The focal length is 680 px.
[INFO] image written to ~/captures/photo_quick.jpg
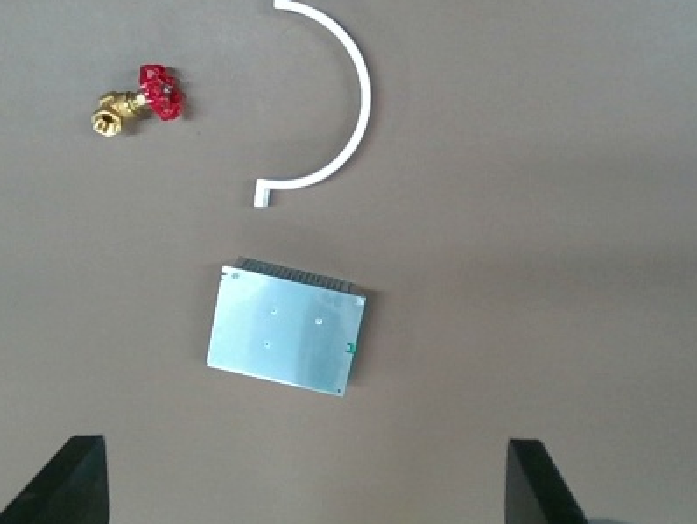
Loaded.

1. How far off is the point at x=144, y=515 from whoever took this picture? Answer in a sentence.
The point at x=144, y=515 sits about 72.0 centimetres away.
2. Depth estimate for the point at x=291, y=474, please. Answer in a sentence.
Its depth is about 69.6 centimetres.
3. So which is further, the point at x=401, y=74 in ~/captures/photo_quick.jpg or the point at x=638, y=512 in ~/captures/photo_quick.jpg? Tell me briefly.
Farther: the point at x=638, y=512 in ~/captures/photo_quick.jpg
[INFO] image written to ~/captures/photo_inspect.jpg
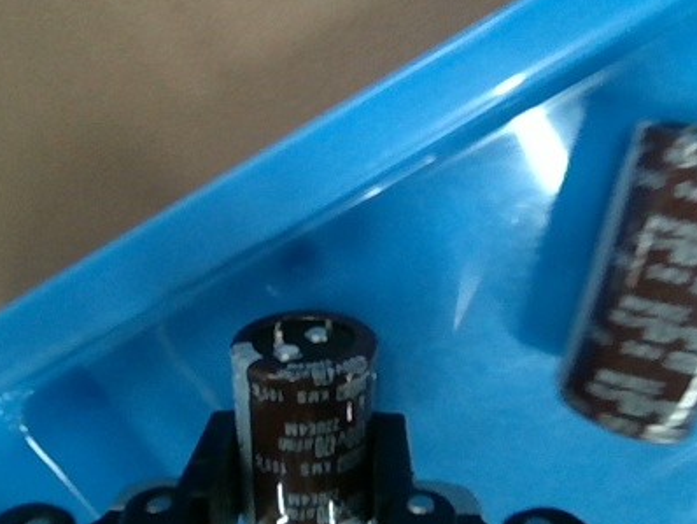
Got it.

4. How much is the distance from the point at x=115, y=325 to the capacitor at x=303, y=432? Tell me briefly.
roughly 4.1 centimetres
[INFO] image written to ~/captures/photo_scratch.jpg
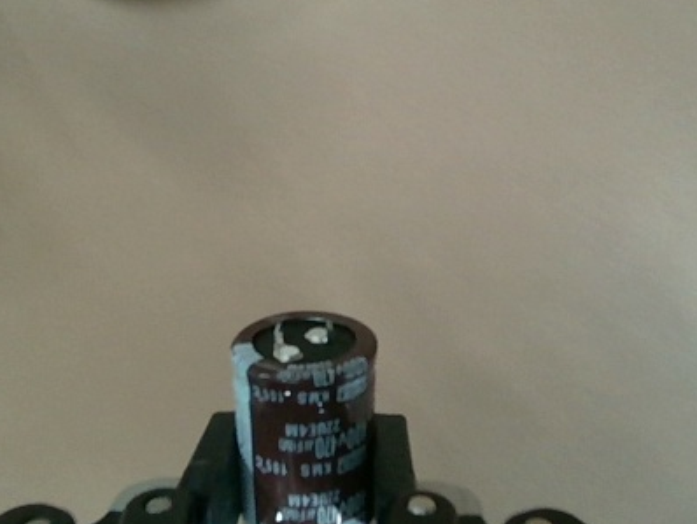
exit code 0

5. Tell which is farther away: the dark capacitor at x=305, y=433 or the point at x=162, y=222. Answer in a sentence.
The point at x=162, y=222 is further away.
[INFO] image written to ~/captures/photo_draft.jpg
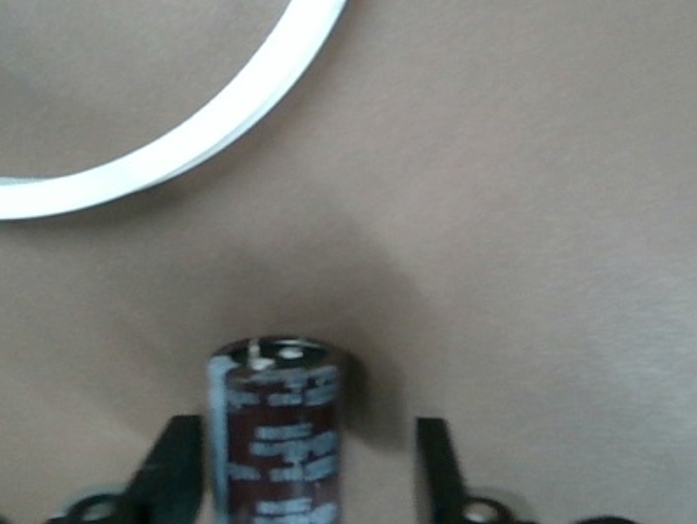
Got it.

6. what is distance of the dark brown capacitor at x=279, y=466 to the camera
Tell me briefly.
Approximately 14.4 centimetres.
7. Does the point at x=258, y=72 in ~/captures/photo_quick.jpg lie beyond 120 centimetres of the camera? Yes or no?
no
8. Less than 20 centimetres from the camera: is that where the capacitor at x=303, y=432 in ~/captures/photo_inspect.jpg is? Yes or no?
yes
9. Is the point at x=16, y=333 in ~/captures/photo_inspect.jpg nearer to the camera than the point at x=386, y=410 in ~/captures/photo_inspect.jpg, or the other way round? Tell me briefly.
Closer: the point at x=16, y=333 in ~/captures/photo_inspect.jpg
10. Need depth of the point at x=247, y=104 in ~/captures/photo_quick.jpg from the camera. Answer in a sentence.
The camera is 60.5 centimetres from the point at x=247, y=104 in ~/captures/photo_quick.jpg.
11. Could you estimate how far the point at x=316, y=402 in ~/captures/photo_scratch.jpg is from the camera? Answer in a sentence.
Its depth is about 13.3 centimetres.
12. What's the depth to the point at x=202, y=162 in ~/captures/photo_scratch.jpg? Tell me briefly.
28.9 centimetres or so.
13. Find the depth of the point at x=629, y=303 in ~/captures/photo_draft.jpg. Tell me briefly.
Depth: 16.4 centimetres.
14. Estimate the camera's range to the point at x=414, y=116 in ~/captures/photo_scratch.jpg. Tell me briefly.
Estimated at 27.1 centimetres.
